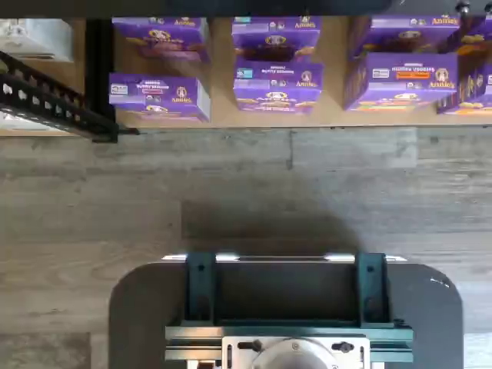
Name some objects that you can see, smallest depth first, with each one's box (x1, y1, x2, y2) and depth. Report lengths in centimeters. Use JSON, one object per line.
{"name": "purple snack box", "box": [344, 53, 457, 111], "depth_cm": 71.8}
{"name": "purple snack box", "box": [234, 59, 323, 114], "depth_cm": 72.3}
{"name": "purple snack box", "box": [109, 73, 211, 121], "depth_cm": 72.7}
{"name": "purple snack box", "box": [232, 16, 322, 62], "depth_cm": 74.5}
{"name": "purple snack box", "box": [348, 15, 460, 58], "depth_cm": 74.8}
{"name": "purple snack box", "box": [437, 63, 492, 115], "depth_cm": 75.7}
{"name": "white box", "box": [0, 18, 73, 62], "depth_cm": 77.4}
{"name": "purple snack box", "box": [112, 18, 209, 62], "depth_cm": 77.8}

